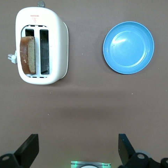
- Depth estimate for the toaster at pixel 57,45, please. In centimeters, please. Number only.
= 39.6
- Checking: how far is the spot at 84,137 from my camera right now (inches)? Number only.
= 24.6
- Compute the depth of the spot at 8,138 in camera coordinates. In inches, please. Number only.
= 25.1
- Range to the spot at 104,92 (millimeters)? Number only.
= 580
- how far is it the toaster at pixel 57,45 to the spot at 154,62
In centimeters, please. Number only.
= 40.1
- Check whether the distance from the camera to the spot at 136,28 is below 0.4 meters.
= No
